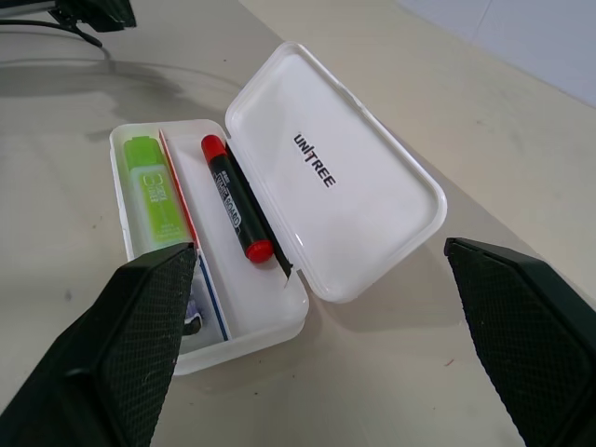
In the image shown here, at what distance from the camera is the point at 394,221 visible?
0.174 m

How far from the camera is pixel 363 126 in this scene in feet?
0.642

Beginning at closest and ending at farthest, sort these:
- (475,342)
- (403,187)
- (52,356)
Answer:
(52,356), (475,342), (403,187)

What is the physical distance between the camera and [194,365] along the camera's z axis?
18.4 cm

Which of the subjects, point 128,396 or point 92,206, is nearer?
point 128,396

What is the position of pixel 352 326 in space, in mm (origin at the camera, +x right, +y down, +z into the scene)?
(35, 61, 215)

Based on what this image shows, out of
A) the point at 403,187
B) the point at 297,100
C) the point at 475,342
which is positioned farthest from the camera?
the point at 297,100

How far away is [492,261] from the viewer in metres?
0.080

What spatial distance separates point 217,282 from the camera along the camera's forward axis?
225 millimetres

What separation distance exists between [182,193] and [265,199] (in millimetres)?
68

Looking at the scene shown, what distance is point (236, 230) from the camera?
241mm

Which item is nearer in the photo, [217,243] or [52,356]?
[52,356]

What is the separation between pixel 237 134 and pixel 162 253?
0.207 metres

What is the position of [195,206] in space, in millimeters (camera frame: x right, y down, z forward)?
(-70, -12, 265)

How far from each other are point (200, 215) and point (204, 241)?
2.4cm

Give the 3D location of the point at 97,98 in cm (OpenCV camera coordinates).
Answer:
(-18.4, -11.7, 34.2)

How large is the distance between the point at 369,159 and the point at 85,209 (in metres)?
0.190

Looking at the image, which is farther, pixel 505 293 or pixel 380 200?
pixel 380 200

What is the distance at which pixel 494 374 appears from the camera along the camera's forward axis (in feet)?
0.258

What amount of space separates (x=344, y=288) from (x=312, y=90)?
0.123 meters

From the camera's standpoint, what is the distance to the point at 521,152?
39.7 centimetres

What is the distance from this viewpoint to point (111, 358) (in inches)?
2.27

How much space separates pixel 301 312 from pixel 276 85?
6.12 inches
